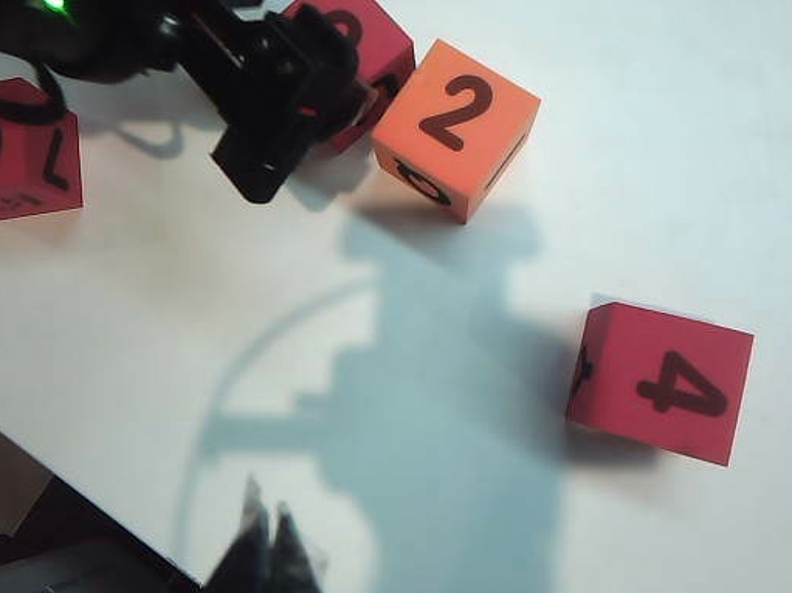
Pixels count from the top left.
Input: hmm, the orange cube at (456, 124)... left of my hand or right?
Output: Right
Input: 100 mm forward along the gripper axis — would that still leave it short of the orange cube at (456, 124)? Answer yes or no.
Output: Yes
